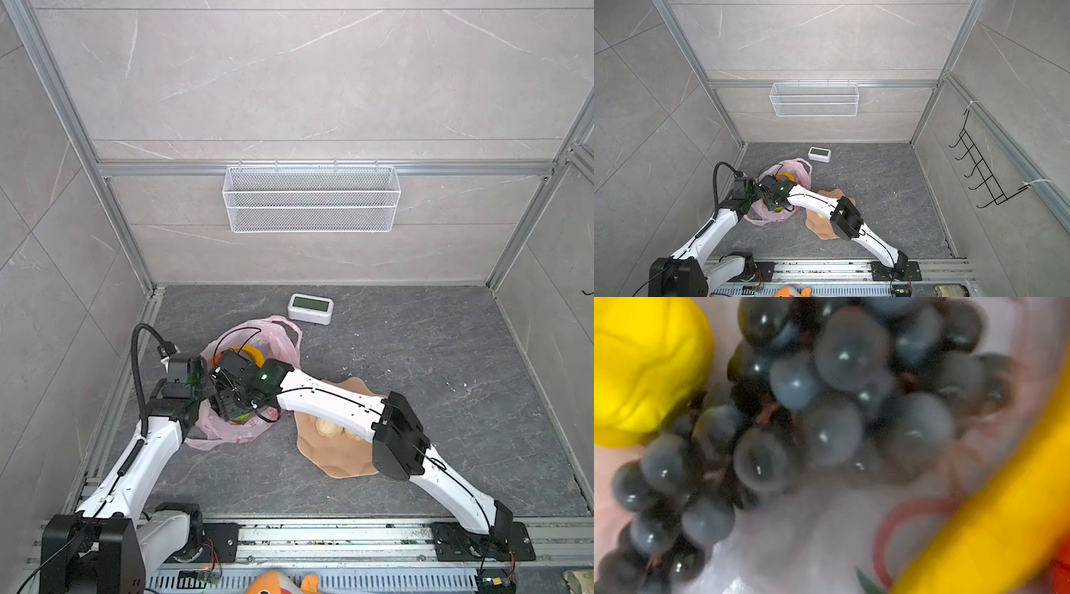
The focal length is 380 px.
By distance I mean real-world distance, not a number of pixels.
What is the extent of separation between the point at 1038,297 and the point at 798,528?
0.404 feet

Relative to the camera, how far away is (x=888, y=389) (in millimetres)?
116

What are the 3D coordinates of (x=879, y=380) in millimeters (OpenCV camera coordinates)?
(11, -16, 113)

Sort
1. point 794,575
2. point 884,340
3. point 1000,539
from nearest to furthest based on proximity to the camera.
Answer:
point 884,340 < point 1000,539 < point 794,575

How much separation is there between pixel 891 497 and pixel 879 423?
0.053 meters

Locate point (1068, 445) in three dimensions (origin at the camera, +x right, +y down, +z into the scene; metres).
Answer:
(0.069, 0.002, 0.135)

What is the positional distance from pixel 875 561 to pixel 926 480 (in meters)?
0.037

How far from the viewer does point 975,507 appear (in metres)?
0.140

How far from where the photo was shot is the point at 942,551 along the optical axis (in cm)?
13.6

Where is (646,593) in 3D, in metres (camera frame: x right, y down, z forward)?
(-0.073, 0.055, 0.134)

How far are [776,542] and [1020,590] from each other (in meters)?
0.094

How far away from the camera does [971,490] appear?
0.534 ft

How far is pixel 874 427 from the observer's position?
0.385 ft

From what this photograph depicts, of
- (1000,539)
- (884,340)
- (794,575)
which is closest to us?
(884,340)

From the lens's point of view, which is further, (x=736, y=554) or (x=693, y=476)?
(x=736, y=554)

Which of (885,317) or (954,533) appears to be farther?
(954,533)

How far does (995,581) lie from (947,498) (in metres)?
0.037

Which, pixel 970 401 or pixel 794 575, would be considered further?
pixel 794 575

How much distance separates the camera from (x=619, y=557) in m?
0.124

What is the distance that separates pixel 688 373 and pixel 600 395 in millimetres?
31

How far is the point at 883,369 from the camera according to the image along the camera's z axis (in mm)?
113

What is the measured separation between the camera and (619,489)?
0.118m

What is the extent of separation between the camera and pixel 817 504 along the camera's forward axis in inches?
6.32
